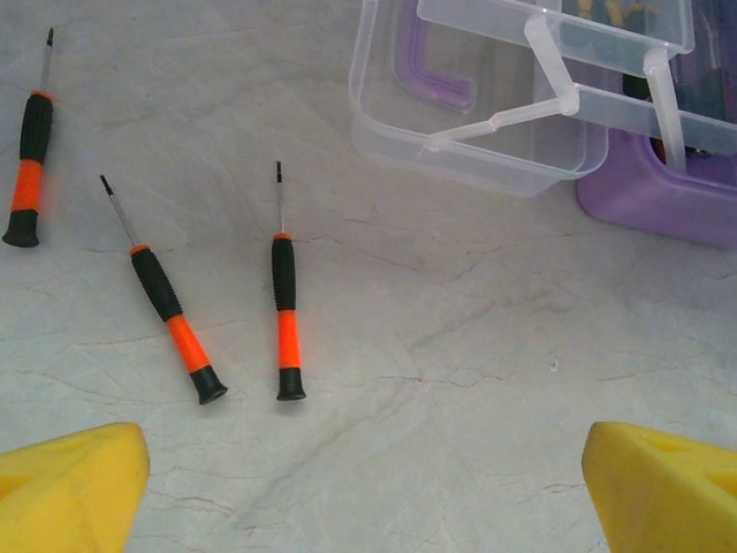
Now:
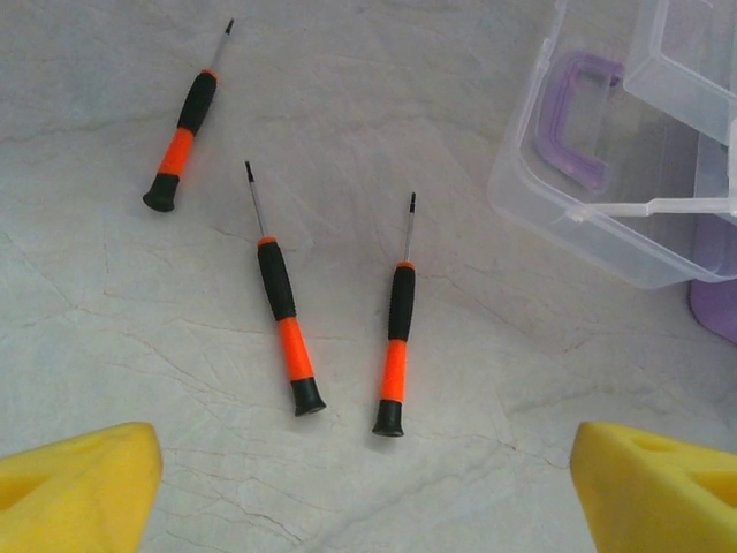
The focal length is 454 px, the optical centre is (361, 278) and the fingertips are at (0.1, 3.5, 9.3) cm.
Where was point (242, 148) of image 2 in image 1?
[95, 161]
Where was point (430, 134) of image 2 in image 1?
[287, 95]
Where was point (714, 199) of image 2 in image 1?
[545, 103]
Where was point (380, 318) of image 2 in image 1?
[268, 293]
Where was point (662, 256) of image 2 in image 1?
[524, 166]
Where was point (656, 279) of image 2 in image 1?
[535, 186]
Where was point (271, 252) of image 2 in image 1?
[145, 259]
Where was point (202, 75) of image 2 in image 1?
[32, 98]
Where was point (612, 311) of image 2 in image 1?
[501, 226]
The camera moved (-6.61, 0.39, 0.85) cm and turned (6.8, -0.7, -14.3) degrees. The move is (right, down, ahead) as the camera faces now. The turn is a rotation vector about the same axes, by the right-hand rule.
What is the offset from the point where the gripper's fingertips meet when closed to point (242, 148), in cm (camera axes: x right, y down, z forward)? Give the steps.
In image 1: (95, 161)
Lens distortion: small
With the camera's turn undone = (95, 161) rotated by (-6.8, 0.7, 14.3) degrees = (139, 159)
Disparity in x = 139 - 242 = -103 px
Pixels from centre = 139 - 361 = -222 px
Depth = (focal length * move right - pixels from centre * move ahead) / disparity = (454 * (-6.61) - (-222) * 0.85) / (-103) = (-3000.94 - (-188.7)) / (-103) = -2812.24 / (-103) = 27.3 cm
Right of the camera = (x - centre x) * depth / focal length = (242 - 361) * 27.3 / 454 = -7.2 cm
Down from the camera = (y - centre y) * depth / focal length = (148 - 278) * 27.3 / 454 = -7.8 cm
From the fingertips = (right, down, depth) - fingertips = (-7.2, -7.8, 27.3) - (0.1, 3.5, 9.3) = (-7.3, -11.3, 18.0) cm
Is that point where the fingertips would close? no
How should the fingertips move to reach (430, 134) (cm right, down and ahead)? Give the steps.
In image 1: (287, 95)
Lens distortion: small
With the camera's turn undone = (287, 95) rotated by (-6.8, 0.7, 14.3) degrees = (334, 144)
Disparity in x = 334 - 430 = -96 px
Pixels from centre = 334 - 361 = -27 px
Depth = (focal length * move right - pixels from centre * move ahead) / disparity = (454 * (-6.61) - (-27) * 0.85) / (-96) = (-3000.94 - (-22.95)) / (-96) = -2977.99 / (-96) = 31.0 cm
Right of the camera = (x - centre x) * depth / focal length = (430 - 361) * 31.0 / 454 = 4.7 cm
Down from the camera = (y - centre y) * depth / focal length = (134 - 278) * 31.0 / 454 = -9.8 cm
From the fingertips = (right, down, depth) - fingertips = (4.7, -9.8, 31.0) - (0.1, 3.5, 9.3) = (4.6, -13.3, 21.7) cm
Is that point where the fingertips would close? no
